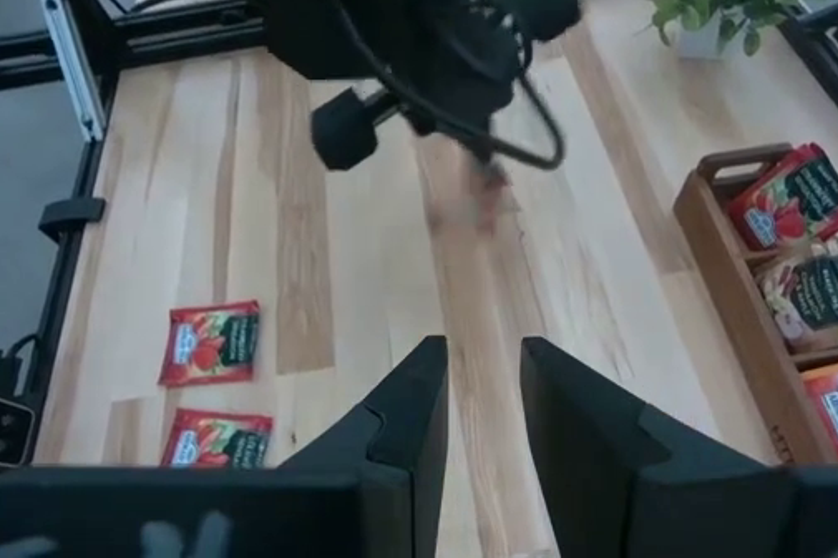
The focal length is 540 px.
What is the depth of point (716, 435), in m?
0.367
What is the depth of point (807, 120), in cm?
50.1
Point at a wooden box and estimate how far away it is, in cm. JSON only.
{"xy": [724, 175], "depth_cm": 45.2}
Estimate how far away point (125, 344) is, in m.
0.437
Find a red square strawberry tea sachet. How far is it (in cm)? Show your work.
Location: (799, 206)
Edges: (766, 171), (815, 239)
Apparent span = √((815 − 766)² + (239 − 171)²) = 84 px
Actual span ≈ 6.2 cm
Distance = focal length × actual span ÷ apparent span = 540 × 6.2 ÷ 84 = 39.9 cm
